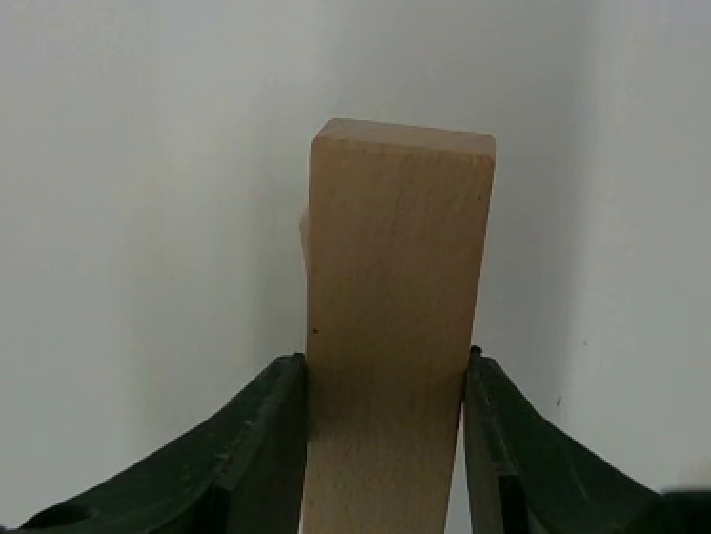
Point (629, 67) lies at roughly 175 millimeters from the camera.
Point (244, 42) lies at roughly 184 millimeters from the camera.
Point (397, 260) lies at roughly 126 millimeters from the camera.
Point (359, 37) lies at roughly 180 millimeters from the camera.
